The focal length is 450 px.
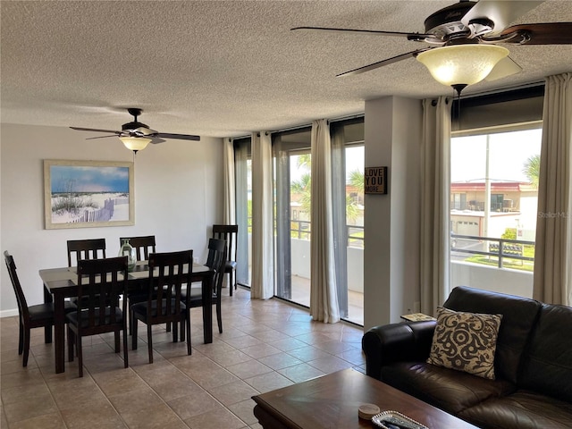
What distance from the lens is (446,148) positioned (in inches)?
165

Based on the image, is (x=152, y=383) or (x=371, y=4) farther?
(x=152, y=383)

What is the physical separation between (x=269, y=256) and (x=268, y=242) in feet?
0.70

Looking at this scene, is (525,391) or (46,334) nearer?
(525,391)

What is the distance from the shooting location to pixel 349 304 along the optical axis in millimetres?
5973

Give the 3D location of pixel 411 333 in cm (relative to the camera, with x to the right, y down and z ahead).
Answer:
(87, 82, 313)

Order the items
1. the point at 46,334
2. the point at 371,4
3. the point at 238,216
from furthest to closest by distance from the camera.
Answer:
the point at 238,216 > the point at 46,334 > the point at 371,4

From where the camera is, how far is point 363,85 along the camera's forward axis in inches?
147

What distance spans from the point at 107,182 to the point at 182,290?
191 centimetres

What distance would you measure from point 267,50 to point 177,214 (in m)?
4.60

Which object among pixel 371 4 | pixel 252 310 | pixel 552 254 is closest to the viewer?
pixel 371 4

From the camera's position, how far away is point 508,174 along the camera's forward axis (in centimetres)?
395

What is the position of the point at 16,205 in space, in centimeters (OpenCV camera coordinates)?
(-339, -12, 570)

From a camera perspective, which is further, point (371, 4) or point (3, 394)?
point (3, 394)

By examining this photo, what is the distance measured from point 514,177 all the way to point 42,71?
3806 mm

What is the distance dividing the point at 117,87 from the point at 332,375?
109 inches

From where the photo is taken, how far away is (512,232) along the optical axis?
392 cm

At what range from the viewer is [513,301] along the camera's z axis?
3.04m

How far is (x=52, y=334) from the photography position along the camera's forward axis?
4855 mm

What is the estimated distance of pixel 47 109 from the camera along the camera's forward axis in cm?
464

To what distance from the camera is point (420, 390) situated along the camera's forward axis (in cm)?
270

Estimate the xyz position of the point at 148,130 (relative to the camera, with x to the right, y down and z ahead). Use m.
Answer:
(-1.39, -0.86, 4.59)

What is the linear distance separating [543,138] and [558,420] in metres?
2.13
